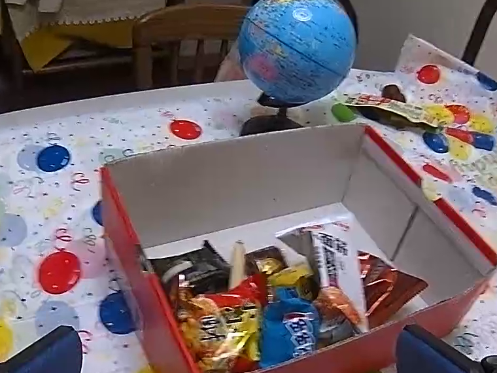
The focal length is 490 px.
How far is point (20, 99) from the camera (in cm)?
198.5
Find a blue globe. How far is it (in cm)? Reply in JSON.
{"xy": [297, 44], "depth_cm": 50.1}
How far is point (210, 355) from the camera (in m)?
0.324
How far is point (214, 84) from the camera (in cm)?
74.3
